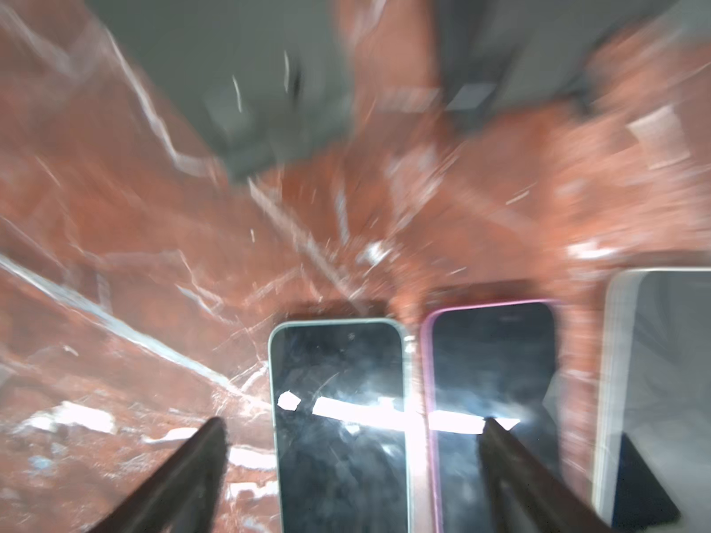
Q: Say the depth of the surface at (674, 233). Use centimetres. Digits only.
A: 15.7
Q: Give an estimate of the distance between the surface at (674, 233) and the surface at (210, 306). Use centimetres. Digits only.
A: 24.7
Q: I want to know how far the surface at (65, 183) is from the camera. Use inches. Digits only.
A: 6.1
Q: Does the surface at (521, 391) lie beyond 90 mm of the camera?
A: yes
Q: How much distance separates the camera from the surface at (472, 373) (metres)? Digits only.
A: 0.156
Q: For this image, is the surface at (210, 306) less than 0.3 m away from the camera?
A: yes
